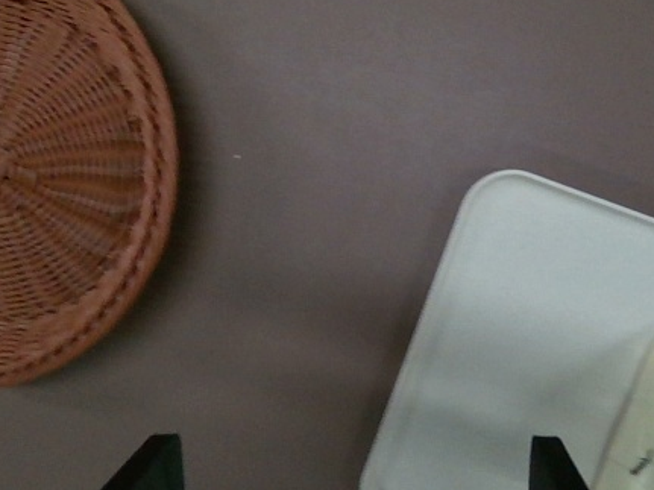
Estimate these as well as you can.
| the reddish-brown wicker basket seen at (6, 187) position wrt fingertips | Left: 256 millimeters, up: 59 millimeters and forward: 247 millimeters. |
